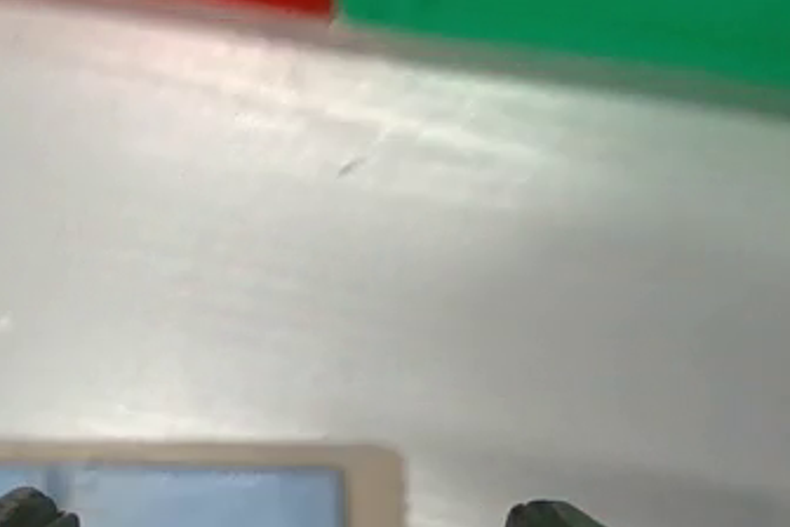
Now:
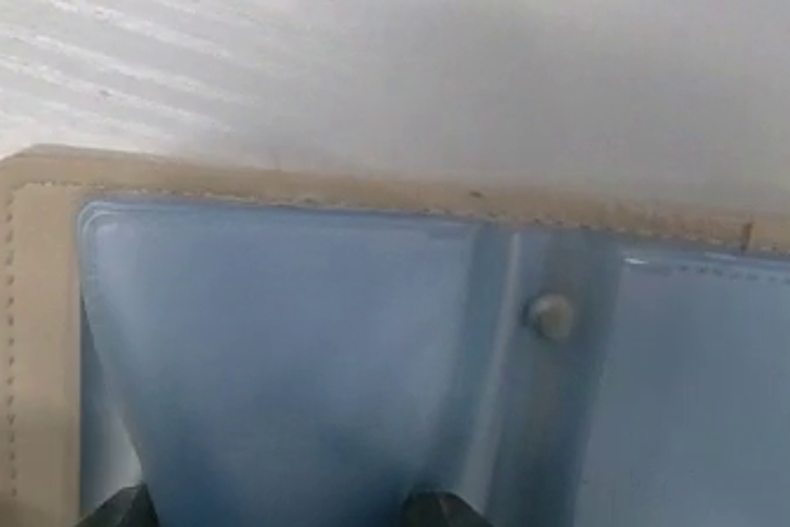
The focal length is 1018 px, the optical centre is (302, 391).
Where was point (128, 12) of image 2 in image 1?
out of view
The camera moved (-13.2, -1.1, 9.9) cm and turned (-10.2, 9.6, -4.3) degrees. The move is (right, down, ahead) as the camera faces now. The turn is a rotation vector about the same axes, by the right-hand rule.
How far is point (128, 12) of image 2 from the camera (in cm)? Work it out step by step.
Match in image 1: out of view, so can't triangulate
Estimated depth ≈ 13.5 cm
